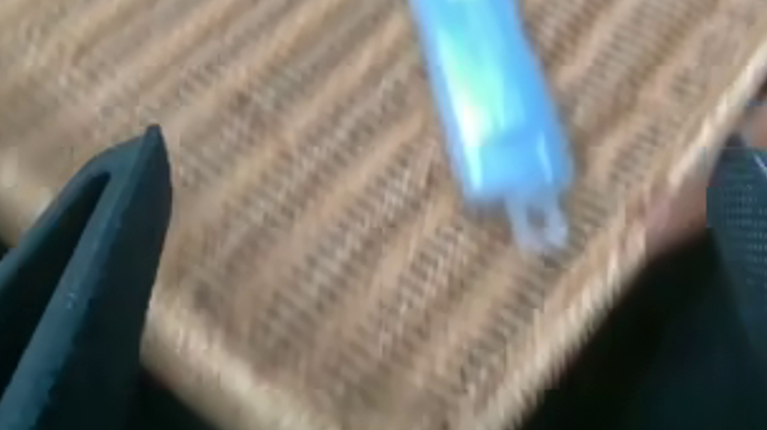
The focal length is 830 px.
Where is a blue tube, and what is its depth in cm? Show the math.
Pixel: (479, 59)
Edges: (433, 92), (537, 62)
Apparent size = sqrt((537 - 433)^2 + (92 - 62)^2) = 108 px
Actual size ≈ 3.6 cm
Depth = focal length * actual size / apparent size = 830 * 3.6 / 108 = 27.7 cm
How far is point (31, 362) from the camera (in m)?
0.09
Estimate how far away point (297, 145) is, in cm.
27.4
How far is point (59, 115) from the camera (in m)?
0.28
